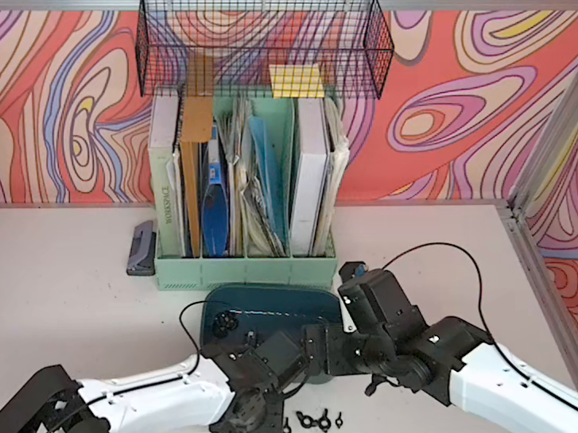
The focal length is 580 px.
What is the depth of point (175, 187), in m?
0.952
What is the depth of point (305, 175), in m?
0.970
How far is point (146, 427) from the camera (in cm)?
53.4
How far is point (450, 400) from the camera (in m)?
0.584
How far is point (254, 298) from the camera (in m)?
1.060
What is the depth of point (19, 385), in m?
0.502
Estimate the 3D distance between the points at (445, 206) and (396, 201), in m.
0.110
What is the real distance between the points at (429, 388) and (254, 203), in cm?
45.8
